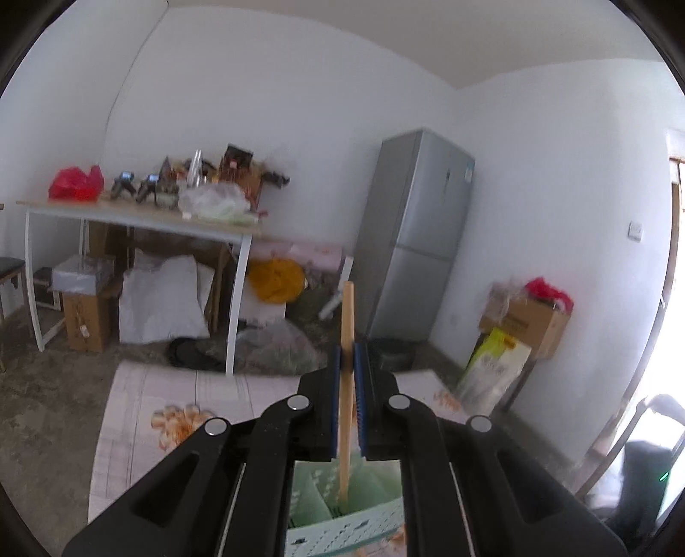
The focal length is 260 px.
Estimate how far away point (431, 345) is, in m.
2.16
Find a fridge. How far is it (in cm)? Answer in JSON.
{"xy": [415, 240], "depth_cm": 179.9}
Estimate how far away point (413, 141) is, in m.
1.65
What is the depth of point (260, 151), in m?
1.80
